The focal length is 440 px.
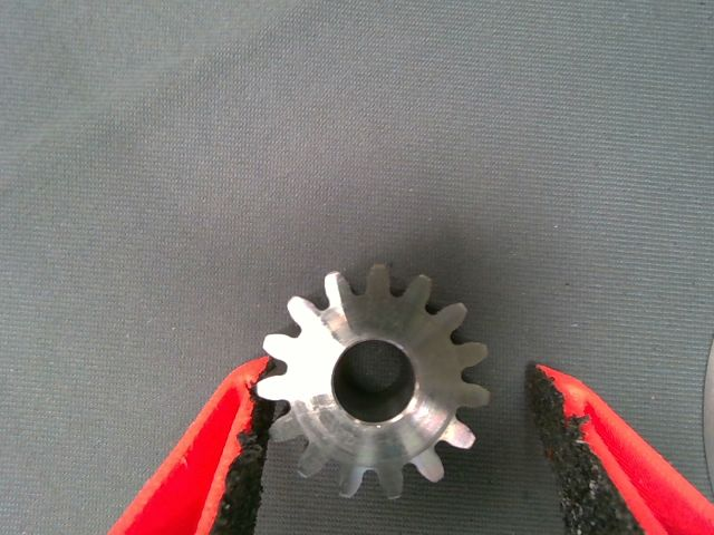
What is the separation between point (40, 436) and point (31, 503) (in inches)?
0.59

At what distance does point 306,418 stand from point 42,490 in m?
0.067

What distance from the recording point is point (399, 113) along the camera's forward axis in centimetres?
10.2

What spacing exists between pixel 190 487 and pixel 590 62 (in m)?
0.123

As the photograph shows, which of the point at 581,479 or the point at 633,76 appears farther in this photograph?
the point at 633,76

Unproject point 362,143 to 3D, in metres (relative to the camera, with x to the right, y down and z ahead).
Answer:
(-0.001, -0.030, 0.102)

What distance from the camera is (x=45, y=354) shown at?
9.9cm

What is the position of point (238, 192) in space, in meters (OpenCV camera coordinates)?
(-0.029, -0.019, 0.101)

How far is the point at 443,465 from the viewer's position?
0.097m

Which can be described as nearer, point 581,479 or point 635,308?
point 581,479

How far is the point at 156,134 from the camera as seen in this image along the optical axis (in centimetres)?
10.1

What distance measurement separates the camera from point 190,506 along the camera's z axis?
0.064 m

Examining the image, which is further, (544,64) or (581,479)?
(544,64)

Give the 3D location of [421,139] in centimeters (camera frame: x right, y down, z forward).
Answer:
(1.3, -3.1, 10.2)

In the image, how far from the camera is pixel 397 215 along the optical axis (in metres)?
0.101

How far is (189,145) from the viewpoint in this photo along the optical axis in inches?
3.98

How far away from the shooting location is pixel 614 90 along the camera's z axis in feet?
0.340

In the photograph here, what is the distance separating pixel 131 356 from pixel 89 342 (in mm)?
10

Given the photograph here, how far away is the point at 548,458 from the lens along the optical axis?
9.5 centimetres

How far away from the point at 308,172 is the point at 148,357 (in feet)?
0.185

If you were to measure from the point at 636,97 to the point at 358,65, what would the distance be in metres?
0.067
